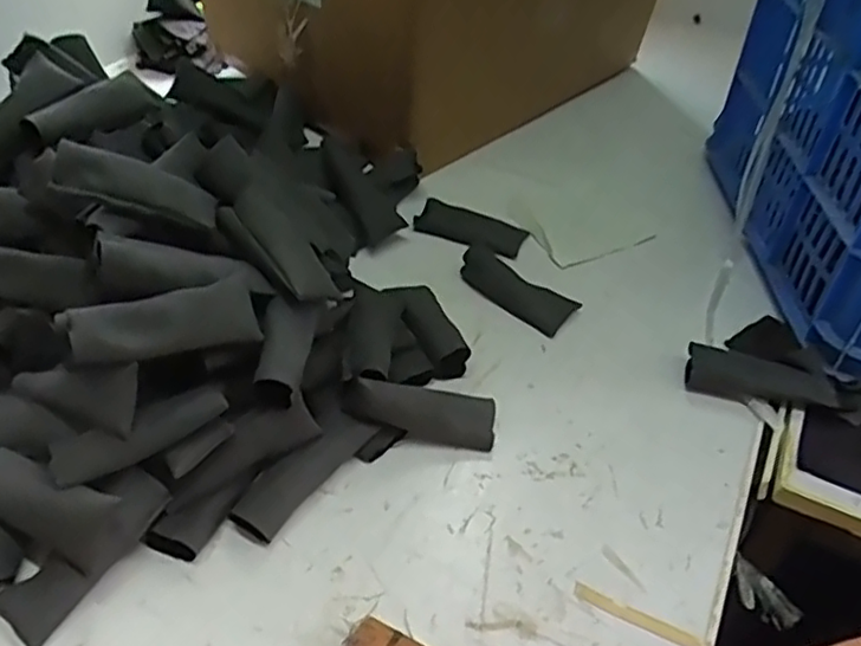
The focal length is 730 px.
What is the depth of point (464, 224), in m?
0.678
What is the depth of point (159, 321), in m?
0.413
